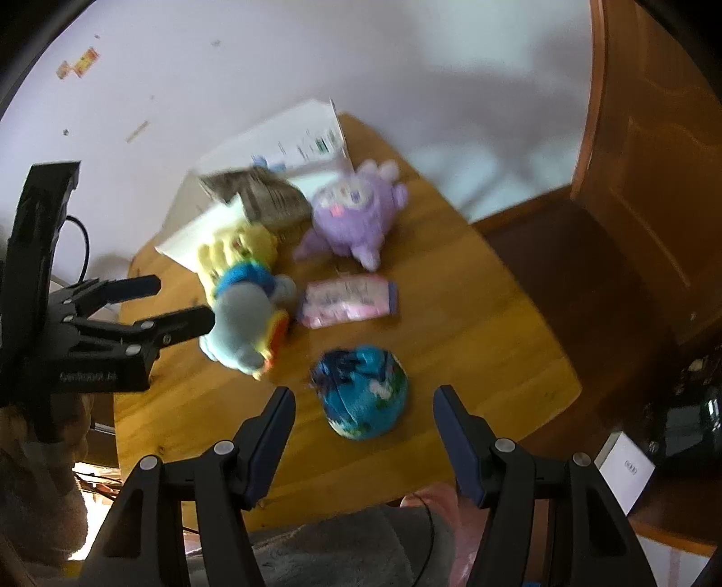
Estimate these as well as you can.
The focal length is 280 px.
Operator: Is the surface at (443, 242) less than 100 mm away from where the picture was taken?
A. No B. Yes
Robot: A. No
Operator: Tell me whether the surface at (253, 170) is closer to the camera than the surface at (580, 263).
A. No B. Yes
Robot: B. Yes
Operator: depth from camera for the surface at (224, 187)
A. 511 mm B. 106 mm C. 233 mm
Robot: C. 233 mm
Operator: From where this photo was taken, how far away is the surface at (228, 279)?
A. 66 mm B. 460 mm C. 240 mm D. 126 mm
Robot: C. 240 mm
